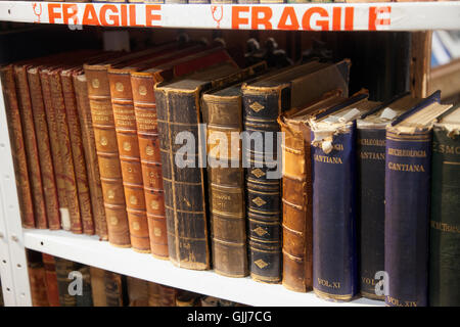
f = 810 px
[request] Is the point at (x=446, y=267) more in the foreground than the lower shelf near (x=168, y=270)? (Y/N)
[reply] Y.
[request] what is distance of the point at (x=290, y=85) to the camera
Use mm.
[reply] 869 mm.
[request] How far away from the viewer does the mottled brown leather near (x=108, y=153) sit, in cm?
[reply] 99.0 cm.
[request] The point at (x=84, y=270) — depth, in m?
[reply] 1.126 m.
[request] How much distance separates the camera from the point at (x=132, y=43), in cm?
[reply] 122.6 cm.
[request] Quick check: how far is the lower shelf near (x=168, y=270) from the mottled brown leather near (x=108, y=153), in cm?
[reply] 16.0 cm.
